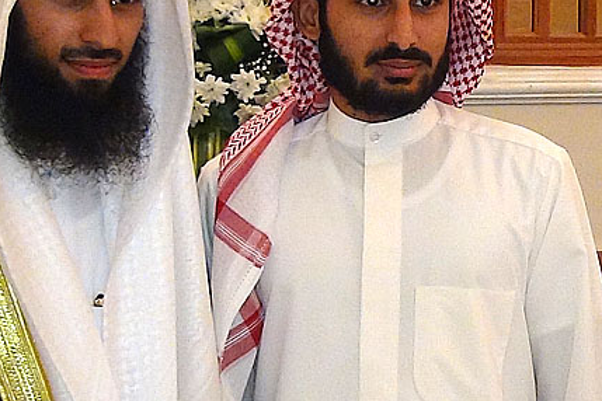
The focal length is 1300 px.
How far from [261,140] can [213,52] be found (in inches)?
14.1

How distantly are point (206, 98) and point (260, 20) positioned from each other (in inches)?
7.2

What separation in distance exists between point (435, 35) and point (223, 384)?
27.0 inches

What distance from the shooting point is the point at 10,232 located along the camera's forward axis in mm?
1989

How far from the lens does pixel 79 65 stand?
205 cm

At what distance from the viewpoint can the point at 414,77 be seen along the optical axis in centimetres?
214

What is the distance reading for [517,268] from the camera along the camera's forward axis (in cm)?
213

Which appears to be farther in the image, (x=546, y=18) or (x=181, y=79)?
(x=546, y=18)

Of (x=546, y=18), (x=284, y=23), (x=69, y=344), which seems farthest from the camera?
(x=546, y=18)

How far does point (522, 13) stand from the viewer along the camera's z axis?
4.11m

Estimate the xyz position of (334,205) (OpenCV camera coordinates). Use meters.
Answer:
(0.06, 0.01, 2.23)

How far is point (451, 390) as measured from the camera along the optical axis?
2.10 m

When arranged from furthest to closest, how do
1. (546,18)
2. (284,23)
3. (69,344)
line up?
(546,18)
(284,23)
(69,344)

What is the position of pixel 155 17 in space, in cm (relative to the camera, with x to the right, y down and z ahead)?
(-25, -31, 220)

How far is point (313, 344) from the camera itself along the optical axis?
2.15m

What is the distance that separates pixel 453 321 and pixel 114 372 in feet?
1.80

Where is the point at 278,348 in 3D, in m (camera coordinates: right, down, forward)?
(-0.04, 0.25, 2.18)

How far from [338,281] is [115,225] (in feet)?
1.24

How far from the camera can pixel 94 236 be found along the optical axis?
2.12m

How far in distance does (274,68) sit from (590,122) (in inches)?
69.9

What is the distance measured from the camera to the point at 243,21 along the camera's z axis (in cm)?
248

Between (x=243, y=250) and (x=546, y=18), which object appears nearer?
(x=243, y=250)
